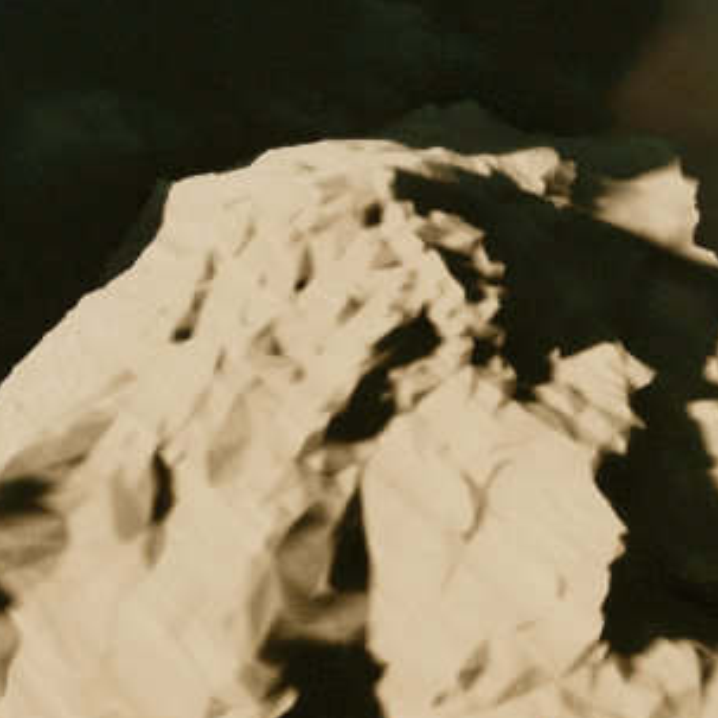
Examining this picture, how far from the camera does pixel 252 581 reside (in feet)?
36.5

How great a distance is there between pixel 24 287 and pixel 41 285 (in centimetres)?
50

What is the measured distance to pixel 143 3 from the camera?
21.1 metres

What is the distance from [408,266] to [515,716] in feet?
24.0

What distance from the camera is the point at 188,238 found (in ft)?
49.2

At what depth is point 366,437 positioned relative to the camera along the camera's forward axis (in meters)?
13.3

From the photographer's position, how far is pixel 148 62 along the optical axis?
2153cm

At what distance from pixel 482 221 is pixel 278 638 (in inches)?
373

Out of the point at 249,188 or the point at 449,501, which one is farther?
the point at 249,188

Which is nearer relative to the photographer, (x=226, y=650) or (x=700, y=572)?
(x=226, y=650)

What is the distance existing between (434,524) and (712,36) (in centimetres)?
2918

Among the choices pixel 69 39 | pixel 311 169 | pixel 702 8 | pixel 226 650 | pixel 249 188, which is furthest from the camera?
pixel 702 8

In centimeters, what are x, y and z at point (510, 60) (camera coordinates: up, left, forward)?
(1226, -603, 3099)

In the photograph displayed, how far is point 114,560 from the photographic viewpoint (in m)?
11.1

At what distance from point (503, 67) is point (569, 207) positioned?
12.4m

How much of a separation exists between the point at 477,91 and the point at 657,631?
24090mm

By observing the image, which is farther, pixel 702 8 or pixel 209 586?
pixel 702 8

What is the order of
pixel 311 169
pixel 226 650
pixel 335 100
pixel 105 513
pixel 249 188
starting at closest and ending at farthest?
pixel 226 650 < pixel 105 513 < pixel 249 188 < pixel 311 169 < pixel 335 100

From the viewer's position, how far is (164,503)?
39.1ft

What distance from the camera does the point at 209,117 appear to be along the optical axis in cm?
2202

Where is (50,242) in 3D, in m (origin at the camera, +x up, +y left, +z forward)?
(3.24, 8.62, 19.95)

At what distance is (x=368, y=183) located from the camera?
558 inches

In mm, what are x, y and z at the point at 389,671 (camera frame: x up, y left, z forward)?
(-4481, -345, 11752)
